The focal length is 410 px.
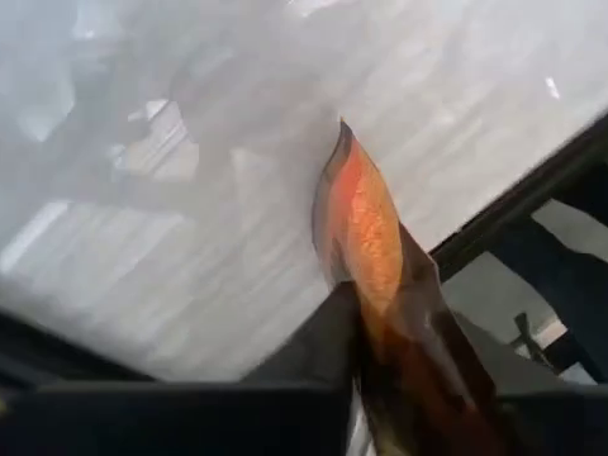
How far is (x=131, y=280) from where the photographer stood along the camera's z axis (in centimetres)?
16.7

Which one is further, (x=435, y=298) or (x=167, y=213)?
(x=167, y=213)

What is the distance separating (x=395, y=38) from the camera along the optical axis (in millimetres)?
134

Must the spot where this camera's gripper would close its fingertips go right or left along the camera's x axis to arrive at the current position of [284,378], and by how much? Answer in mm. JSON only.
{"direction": "left", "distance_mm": 23}

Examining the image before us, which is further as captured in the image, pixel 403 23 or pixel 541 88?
pixel 541 88

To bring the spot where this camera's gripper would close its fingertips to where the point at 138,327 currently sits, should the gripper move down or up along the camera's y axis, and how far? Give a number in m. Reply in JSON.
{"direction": "down", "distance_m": 0.022}

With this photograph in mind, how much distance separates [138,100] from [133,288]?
75 millimetres

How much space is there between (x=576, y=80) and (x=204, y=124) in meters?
0.145

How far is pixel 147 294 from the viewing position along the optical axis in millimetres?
172

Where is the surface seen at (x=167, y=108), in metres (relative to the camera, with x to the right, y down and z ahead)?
(-0.043, -0.038, 0.134)

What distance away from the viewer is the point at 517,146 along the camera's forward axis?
0.543 feet

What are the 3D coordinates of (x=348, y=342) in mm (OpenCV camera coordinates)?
(8, 20, 73)

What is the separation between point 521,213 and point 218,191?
0.451ft

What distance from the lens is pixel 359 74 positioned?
5.45 inches

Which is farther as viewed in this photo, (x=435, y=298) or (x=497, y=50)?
(x=497, y=50)

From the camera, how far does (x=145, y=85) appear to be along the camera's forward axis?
0.426ft

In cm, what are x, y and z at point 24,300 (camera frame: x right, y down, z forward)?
(-10.4, 2.7, 16.3)

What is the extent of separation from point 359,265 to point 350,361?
0.071 feet

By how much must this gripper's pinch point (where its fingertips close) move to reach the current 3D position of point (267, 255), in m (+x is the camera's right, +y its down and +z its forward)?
(-0.035, -0.009, 0.065)

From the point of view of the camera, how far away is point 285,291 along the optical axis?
185 mm

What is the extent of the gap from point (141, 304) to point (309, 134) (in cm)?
9.8

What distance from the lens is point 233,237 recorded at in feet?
0.542

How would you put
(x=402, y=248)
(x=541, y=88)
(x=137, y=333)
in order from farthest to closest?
(x=137, y=333) > (x=541, y=88) > (x=402, y=248)

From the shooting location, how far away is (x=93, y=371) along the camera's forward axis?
0.184m

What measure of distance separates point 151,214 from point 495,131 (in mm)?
137

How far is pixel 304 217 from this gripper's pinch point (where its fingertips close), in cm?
6.6

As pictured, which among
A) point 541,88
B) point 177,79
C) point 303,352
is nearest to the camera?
point 303,352
